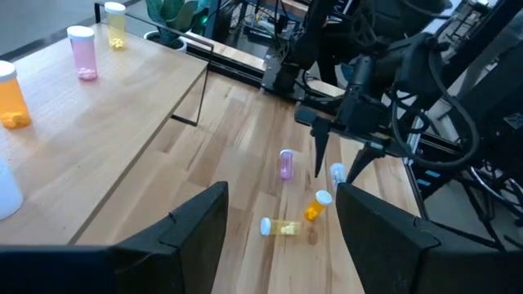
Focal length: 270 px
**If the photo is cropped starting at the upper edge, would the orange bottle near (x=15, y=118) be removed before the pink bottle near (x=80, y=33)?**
no

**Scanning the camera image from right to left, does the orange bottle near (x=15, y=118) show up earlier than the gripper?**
no

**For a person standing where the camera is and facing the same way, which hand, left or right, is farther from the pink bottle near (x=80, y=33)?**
right

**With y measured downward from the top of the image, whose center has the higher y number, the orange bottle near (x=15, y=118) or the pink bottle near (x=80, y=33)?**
the orange bottle

